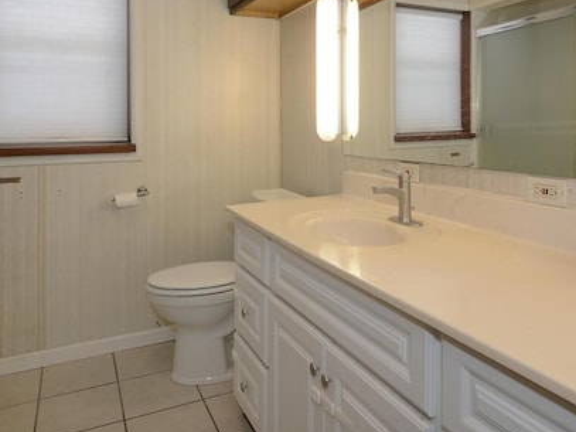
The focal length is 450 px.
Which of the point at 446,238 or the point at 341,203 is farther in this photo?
the point at 341,203

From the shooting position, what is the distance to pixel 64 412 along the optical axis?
1884mm

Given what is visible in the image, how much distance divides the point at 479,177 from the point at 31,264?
1998mm

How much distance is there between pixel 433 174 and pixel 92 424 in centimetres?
162

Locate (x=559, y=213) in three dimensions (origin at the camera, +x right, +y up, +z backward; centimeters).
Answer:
(68, 1, -118)

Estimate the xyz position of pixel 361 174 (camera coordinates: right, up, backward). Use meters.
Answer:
(0.31, 0.18, -1.97)

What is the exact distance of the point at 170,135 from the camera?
2355mm

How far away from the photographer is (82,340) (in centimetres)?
230

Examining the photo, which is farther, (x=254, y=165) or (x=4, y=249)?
(x=254, y=165)

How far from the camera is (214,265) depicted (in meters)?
2.25

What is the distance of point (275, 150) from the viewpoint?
2.64 m

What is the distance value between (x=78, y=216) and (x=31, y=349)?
0.69m

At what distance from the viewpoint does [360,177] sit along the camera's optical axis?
1.98 metres

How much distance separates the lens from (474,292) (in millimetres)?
906

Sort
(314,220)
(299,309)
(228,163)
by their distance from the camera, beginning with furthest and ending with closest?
(228,163)
(314,220)
(299,309)

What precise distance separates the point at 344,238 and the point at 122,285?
132 centimetres

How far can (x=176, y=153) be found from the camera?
7.82 feet

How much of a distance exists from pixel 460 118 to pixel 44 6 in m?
1.97

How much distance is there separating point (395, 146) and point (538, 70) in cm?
61

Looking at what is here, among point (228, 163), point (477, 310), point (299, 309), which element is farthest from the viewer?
point (228, 163)

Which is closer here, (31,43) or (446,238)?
(446,238)

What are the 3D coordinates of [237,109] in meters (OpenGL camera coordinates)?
(-0.29, 0.60, -2.51)

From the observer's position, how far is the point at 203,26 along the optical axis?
92.7 inches
